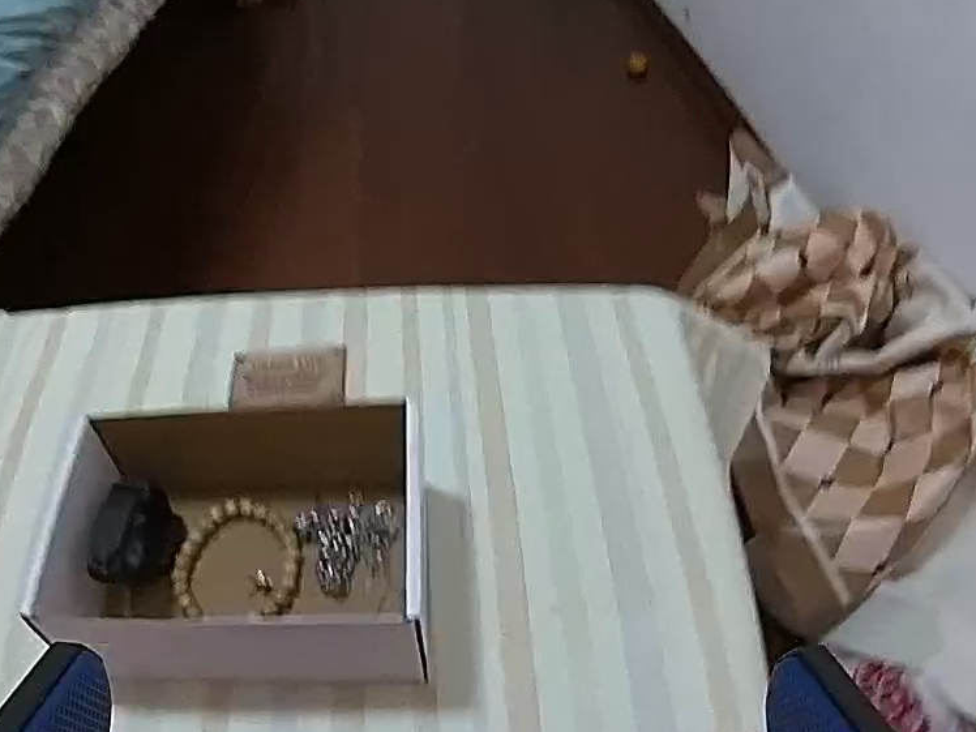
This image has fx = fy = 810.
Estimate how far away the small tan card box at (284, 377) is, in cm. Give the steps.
Actual size ≈ 7.4 cm
Edge pixels: (231, 379), (345, 375)
Size in pixels = √((345 − 231)² + (379 − 375)²) = 114 px
Distance from the camera = focal length × actual size / size in pixels = 810 × 7.4 / 114 = 52.6 cm
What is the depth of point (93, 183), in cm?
152.8
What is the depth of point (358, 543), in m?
0.422
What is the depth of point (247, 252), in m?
1.336
